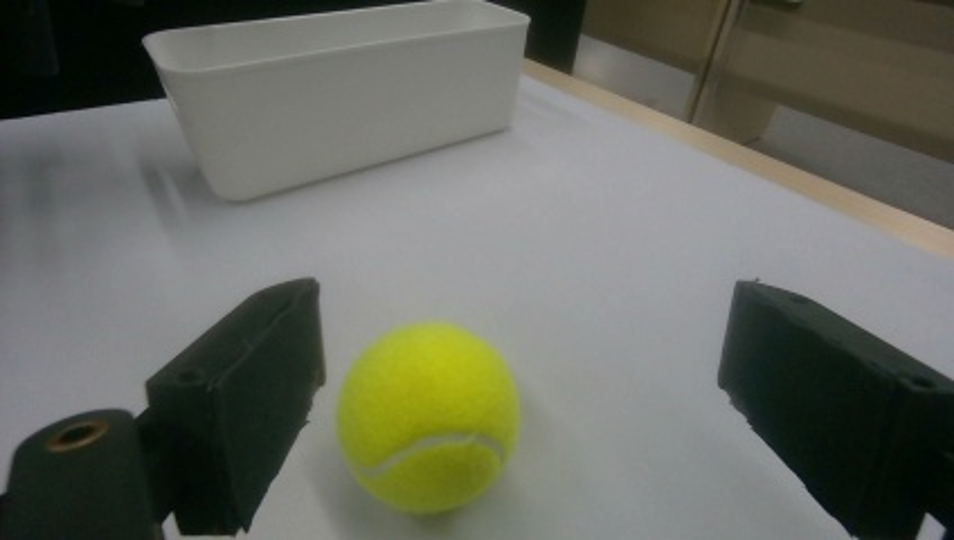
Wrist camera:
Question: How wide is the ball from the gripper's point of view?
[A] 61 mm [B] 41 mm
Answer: A

